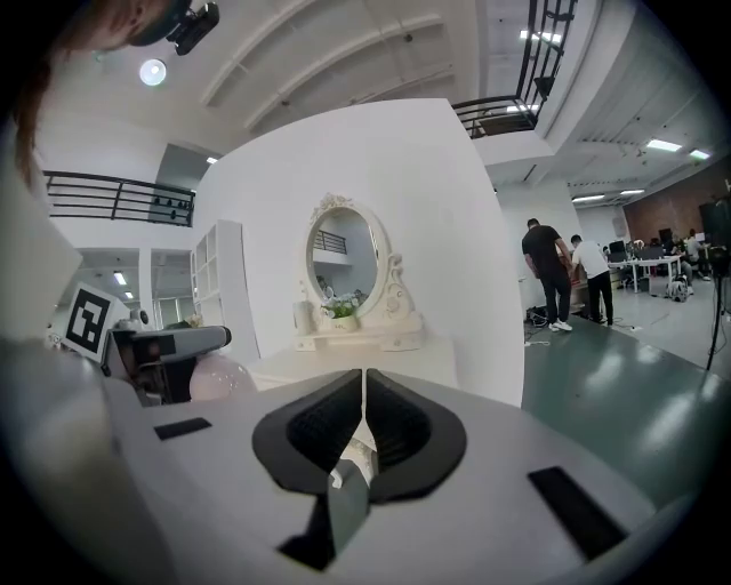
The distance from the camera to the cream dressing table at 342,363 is 27 inches.
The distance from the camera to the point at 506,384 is 25 inches.
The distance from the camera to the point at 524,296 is 102 inches.
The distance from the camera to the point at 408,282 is 31 inches.
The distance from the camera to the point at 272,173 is 45 inches.
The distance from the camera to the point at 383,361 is 25 inches.
